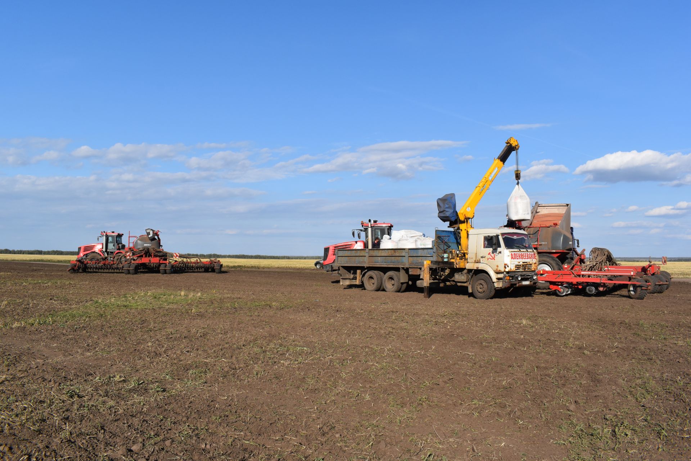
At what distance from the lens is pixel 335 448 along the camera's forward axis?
509 centimetres

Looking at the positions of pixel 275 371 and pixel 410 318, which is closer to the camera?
pixel 275 371

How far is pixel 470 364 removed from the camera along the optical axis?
8.23m

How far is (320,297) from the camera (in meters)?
18.8

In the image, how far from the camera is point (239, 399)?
6434 mm

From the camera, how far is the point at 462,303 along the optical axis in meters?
17.0

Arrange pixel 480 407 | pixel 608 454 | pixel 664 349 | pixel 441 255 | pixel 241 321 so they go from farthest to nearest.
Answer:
pixel 441 255, pixel 241 321, pixel 664 349, pixel 480 407, pixel 608 454

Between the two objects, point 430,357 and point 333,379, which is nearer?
point 333,379

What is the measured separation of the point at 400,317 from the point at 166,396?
7.93m

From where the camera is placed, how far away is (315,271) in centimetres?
4053

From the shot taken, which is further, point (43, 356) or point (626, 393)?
point (43, 356)

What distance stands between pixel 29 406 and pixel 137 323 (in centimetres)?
628

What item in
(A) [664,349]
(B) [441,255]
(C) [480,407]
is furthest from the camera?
(B) [441,255]

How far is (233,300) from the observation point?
17.2m

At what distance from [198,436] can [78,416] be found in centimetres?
145

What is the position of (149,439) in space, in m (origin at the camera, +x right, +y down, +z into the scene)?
(-1.95, 2.08, 5.15)

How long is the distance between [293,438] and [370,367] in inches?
112

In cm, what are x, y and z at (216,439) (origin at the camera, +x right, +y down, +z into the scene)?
(-129, 210, 521)

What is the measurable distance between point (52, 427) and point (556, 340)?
8777 millimetres

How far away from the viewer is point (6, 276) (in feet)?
96.0

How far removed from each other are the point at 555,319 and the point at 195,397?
9.93 m

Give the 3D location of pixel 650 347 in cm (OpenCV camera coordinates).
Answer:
(576, 221, 980)

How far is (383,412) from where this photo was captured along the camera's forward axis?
6.03 m
